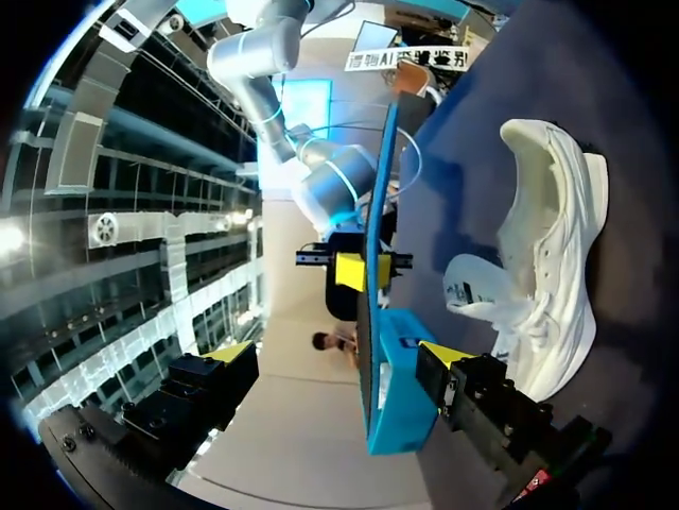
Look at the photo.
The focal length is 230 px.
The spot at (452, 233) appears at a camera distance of 0.466 m.
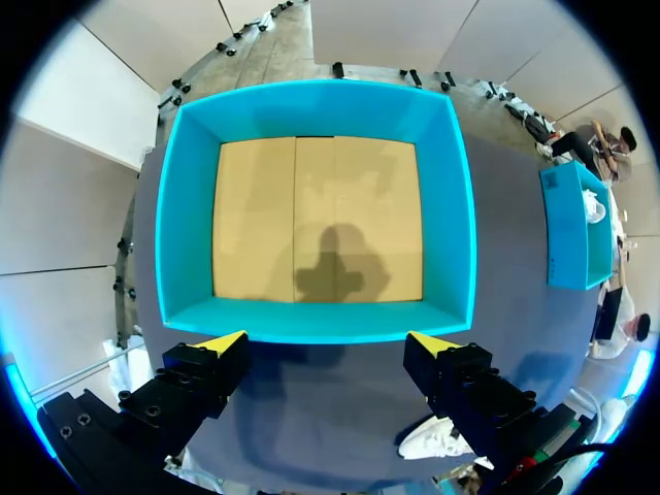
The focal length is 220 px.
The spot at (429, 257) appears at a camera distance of 0.319 m.
